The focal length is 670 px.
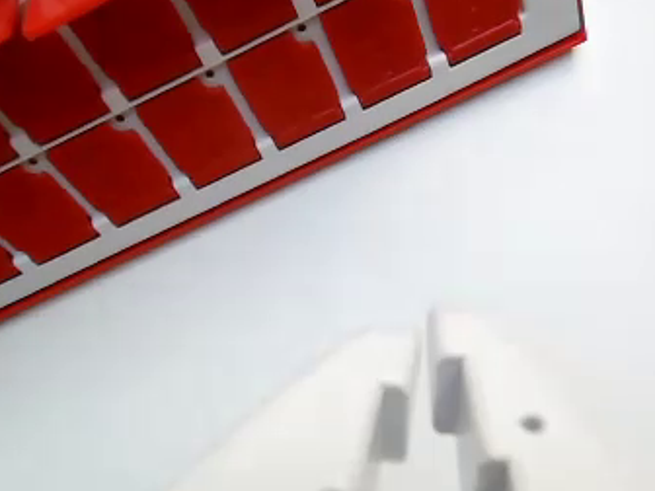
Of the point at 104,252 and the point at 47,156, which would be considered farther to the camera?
the point at 104,252

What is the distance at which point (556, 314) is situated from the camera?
0.23 meters

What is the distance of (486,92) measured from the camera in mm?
230

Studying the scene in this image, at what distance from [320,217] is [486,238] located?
0.06 metres

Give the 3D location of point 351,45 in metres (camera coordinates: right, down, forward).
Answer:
(0.007, -0.061, 0.205)

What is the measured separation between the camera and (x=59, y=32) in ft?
0.61

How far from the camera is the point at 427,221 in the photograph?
233 mm

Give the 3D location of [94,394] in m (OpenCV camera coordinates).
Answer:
(-0.086, 0.055, 0.252)

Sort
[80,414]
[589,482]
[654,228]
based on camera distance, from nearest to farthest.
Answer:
[589,482] → [654,228] → [80,414]

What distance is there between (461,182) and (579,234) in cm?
4.4

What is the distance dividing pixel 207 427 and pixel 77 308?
6.6 centimetres

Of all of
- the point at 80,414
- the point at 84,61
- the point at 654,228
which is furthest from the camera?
the point at 80,414

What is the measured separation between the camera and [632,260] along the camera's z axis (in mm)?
222

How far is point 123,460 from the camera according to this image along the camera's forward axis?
0.25 m

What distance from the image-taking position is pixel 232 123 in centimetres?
21.6

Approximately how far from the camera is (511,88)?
0.23 m

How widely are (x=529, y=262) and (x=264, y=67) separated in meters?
0.11

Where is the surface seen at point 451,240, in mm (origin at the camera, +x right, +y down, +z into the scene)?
(43, -2, 232)

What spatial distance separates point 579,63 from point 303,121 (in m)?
0.10

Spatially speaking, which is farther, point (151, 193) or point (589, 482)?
point (151, 193)

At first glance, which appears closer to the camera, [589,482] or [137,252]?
[589,482]

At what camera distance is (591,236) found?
224 millimetres

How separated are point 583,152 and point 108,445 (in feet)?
0.65
